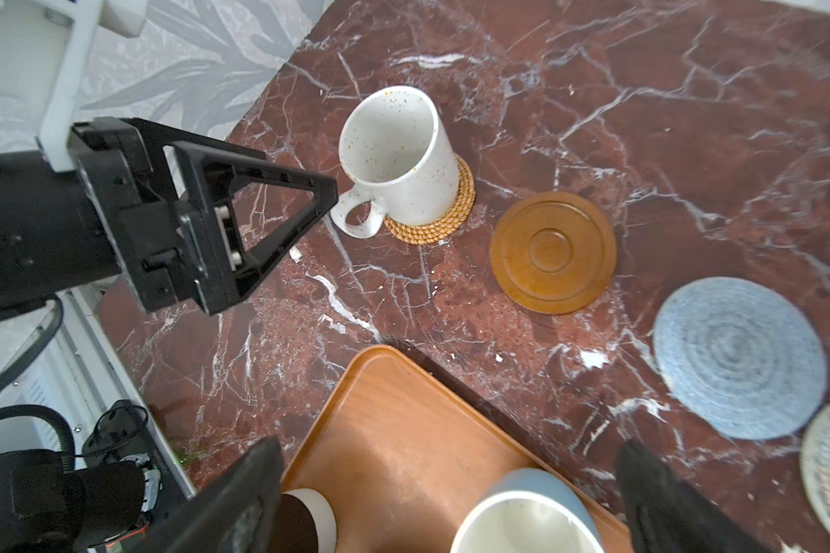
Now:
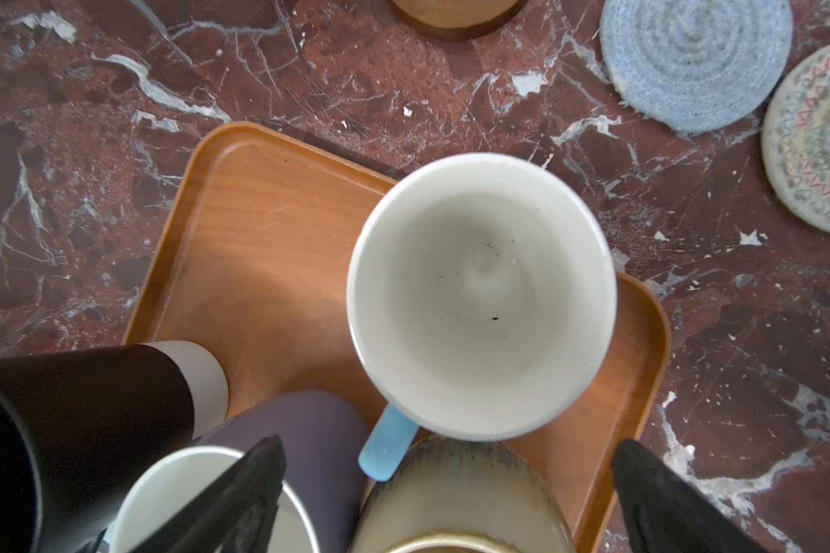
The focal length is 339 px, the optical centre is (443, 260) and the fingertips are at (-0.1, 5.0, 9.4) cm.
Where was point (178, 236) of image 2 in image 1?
[330, 411]
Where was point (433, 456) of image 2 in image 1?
out of view
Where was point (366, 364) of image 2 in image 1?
out of view
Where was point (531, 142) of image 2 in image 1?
[592, 406]
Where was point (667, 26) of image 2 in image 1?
[710, 344]
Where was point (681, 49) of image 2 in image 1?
[722, 365]
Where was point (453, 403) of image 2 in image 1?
out of view
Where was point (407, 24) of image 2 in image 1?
[507, 296]
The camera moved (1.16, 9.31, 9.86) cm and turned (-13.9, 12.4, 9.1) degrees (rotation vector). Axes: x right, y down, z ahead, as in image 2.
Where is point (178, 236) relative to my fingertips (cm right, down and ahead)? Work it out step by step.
In image 1: (330, 411)
Lens distortion: small, but non-square pixels can throw off triangulation
Depth ≈ 22.2 cm
Right of the camera = (x − centre x) × depth / focal length = (178 − 443) × 22.2 / 339 = -17.4 cm
Down from the camera = (y − centre y) × depth / focal length = (236 − 260) × 22.2 / 339 = -1.6 cm
From the fingertips = (right, down, depth) − fingertips = (-17.4, -1.6, 22.2) − (-0.1, 5.0, 9.4) = (-17.3, -6.6, 12.8) cm
Is that point where the fingertips would close? no
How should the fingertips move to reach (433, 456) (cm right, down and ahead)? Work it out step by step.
In image 1: out of view, so can't triangulate
Depth ≈ 15.2 cm
Right of the camera ≈ -0.4 cm
Down from the camera ≈ 8.2 cm
From the fingertips = (right, down, depth) − fingertips = (-0.4, 8.2, 15.2) − (-0.1, 5.0, 9.4) = (-0.3, 3.2, 5.8) cm
Is that point where the fingertips would close? no
